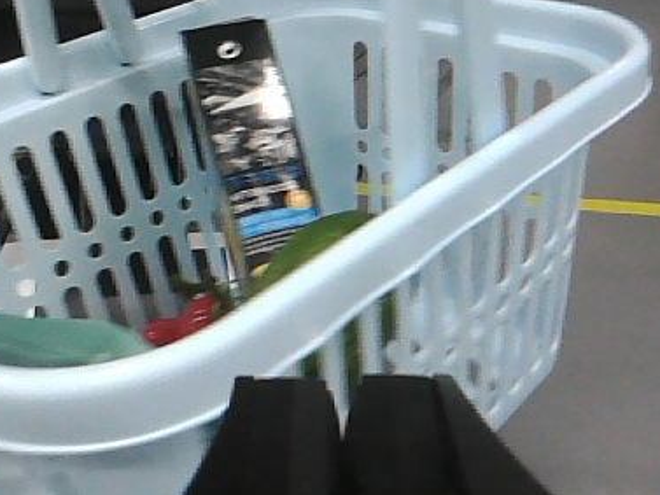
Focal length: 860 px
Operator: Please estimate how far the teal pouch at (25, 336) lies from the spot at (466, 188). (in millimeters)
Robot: 145
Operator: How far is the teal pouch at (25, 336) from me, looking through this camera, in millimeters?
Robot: 274
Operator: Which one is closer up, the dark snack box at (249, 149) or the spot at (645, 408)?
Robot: dark snack box at (249, 149)
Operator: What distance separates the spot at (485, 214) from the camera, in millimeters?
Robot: 283
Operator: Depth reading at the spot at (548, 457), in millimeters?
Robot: 1385
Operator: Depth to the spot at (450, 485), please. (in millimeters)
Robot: 95
